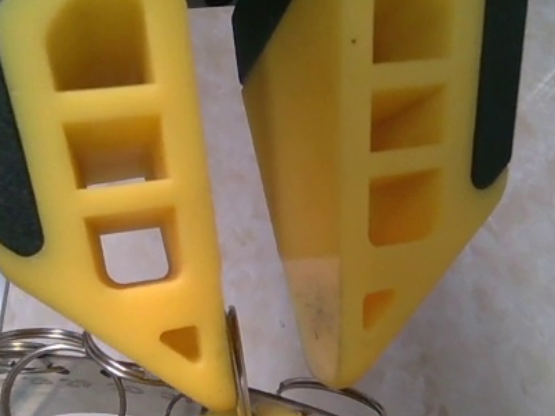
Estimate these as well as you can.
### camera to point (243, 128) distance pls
The camera is 17.5 inches from point (243, 128).

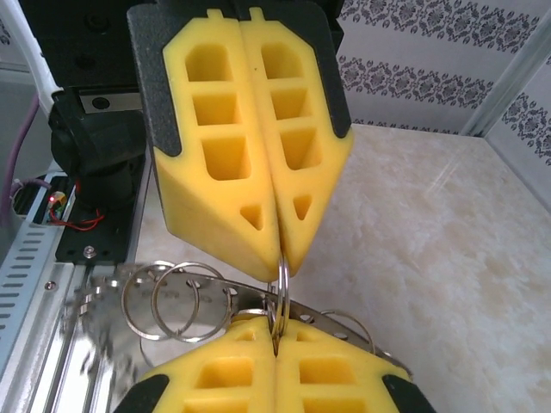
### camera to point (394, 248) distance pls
The camera is 19.0 inches from point (394, 248).

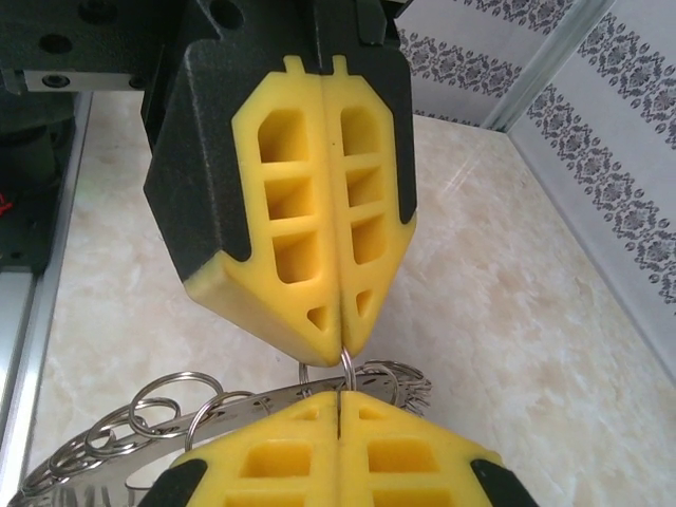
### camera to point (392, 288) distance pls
The camera is 18.4 inches from point (392, 288).

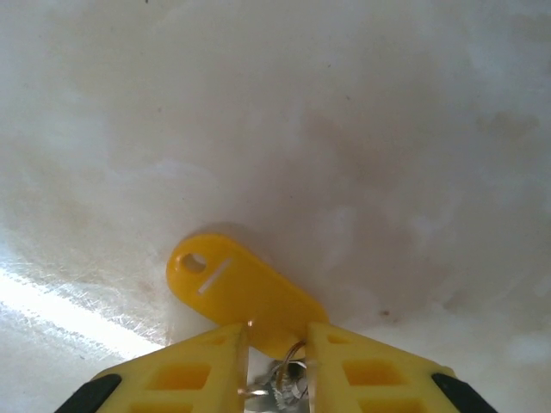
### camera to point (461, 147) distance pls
The camera is 3.5 inches from point (461, 147).

